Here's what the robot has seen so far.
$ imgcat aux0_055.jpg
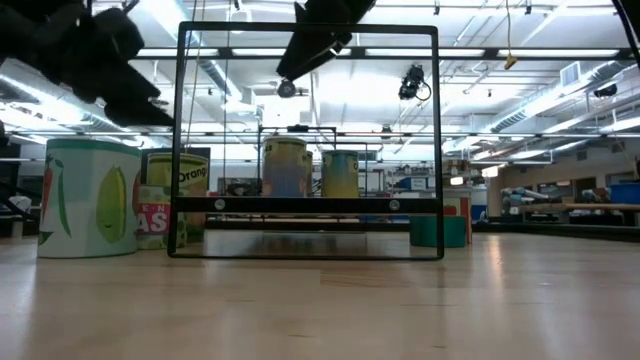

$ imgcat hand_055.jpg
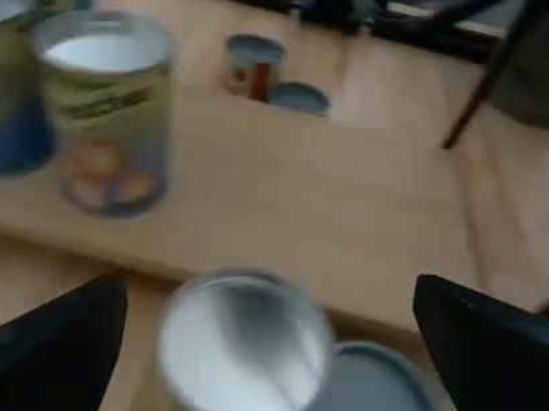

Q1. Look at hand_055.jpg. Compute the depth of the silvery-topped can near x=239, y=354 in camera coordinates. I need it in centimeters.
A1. 16.9

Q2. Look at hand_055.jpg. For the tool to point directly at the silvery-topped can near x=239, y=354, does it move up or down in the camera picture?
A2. down

